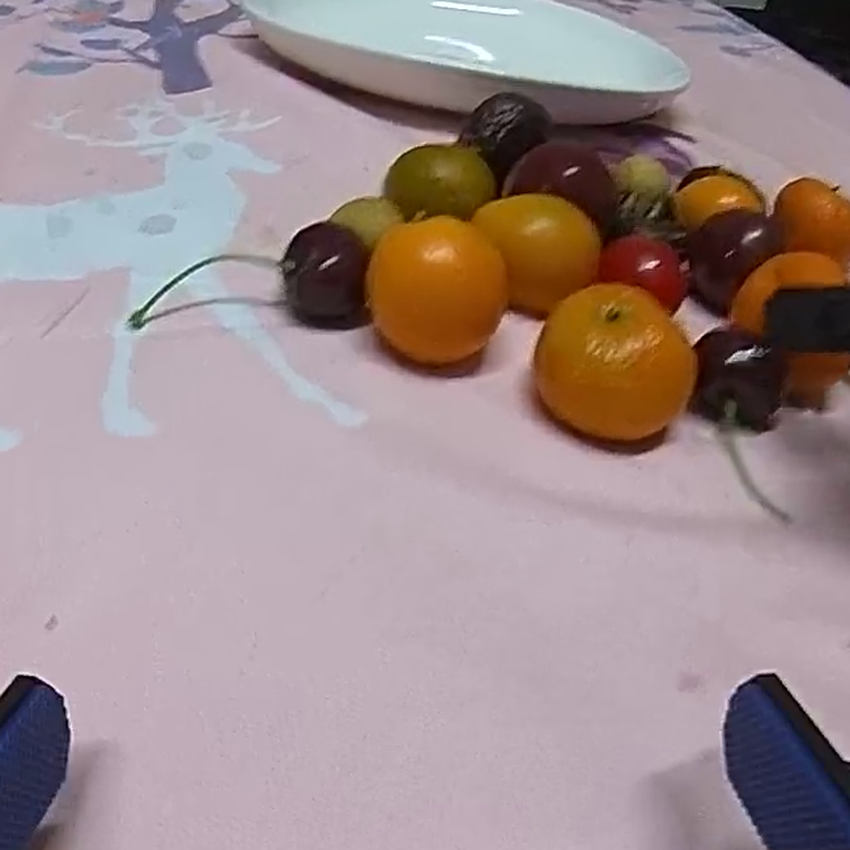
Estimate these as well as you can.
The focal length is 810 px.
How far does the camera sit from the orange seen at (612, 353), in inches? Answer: It's about 7.6in away.
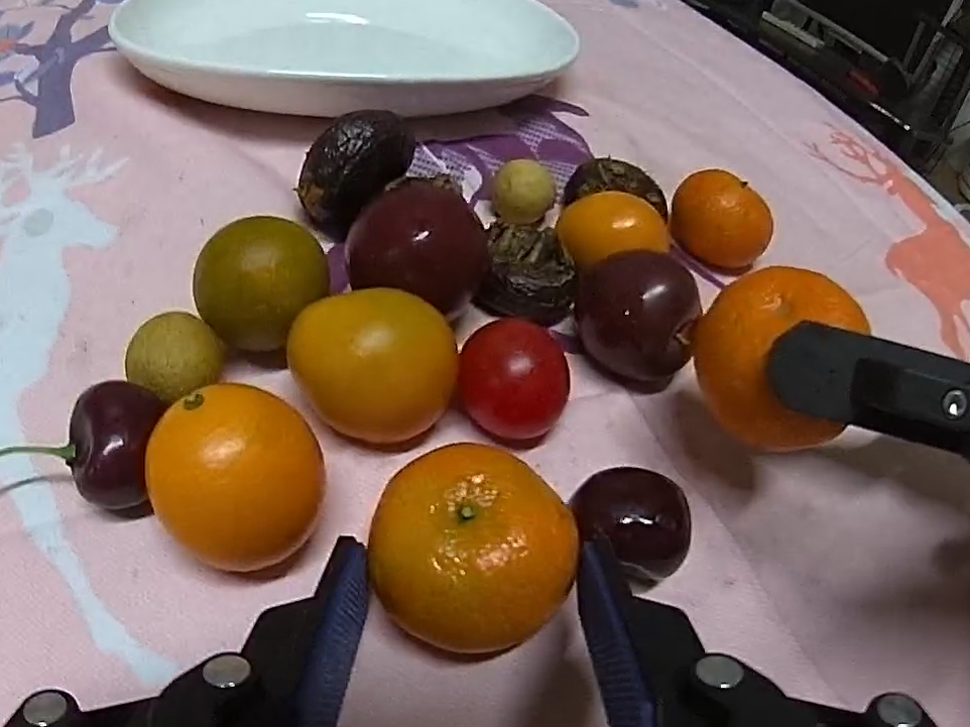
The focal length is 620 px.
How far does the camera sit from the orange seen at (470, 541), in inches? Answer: It's about 4.4in away.
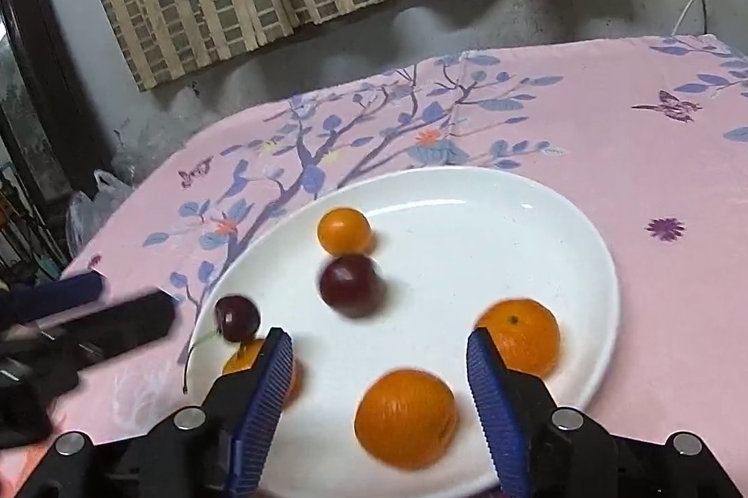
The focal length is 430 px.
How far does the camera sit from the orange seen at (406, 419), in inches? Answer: It's about 6.2in away.
